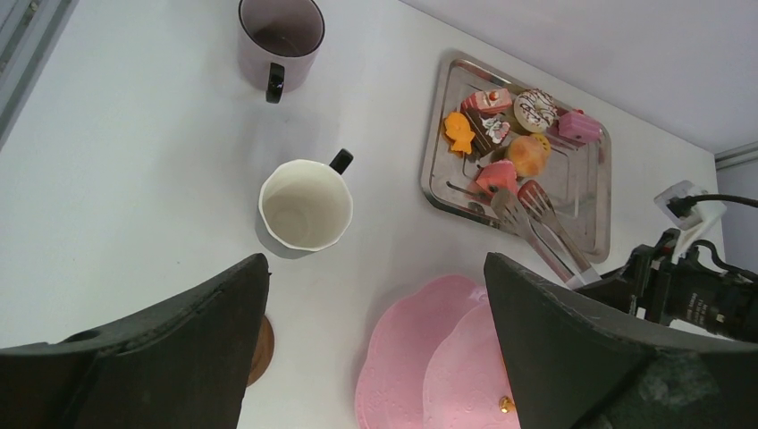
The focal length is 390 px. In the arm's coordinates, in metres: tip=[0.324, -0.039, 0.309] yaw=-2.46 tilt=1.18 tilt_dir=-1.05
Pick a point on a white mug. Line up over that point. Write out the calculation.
White mug: pixel (304, 200)
Where the gripper would land: (275, 301)
Offset right in the picture: about 0.018 m
Offset up in the picture: about 0.105 m
Picture right, in the arm's axes = (cos(yaw), sin(yaw)) = (cos(-2.46), sin(-2.46)) = (-0.777, -0.630)
Picture up, in the arm's axes = (-sin(yaw), cos(yaw)) = (0.630, -0.777)
Move = offset right * picture right + offset up * picture up = 0.018 * (-0.777, -0.630) + 0.105 * (0.630, -0.777) = (0.052, -0.093) m
Goal = tip + move = (0.324, -0.039) + (0.052, -0.093) = (0.376, -0.132) m
Length of the move = sqrt(0.052^2 + (-0.093)^2) = 0.107 m
Lined up to begin with (within 0.02 m)? 0.107 >= 0.02, so no
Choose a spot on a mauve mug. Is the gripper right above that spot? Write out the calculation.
Mauve mug: pixel (282, 22)
Where the gripper would land: (275, 301)
Offset right in the picture: about -0.021 m
Offset up in the picture: about 0.318 m
Picture right, in the arm's axes = (cos(yaw), sin(yaw)) = (cos(-2.46), sin(-2.46)) = (-0.777, -0.630)
Picture up, in the arm's axes = (-sin(yaw), cos(yaw)) = (0.630, -0.777)
Move = offset right * picture right + offset up * picture up = -0.021 * (-0.777, -0.630) + 0.318 * (0.630, -0.777) = (0.217, -0.234) m
Goal = tip + move = (0.324, -0.039) + (0.217, -0.234) = (0.541, -0.273) m
Length of the move = sqrt(0.217^2 + (-0.234)^2) = 0.319 m
Lined up (within 0.02 m)? 0.319 >= 0.02, so no
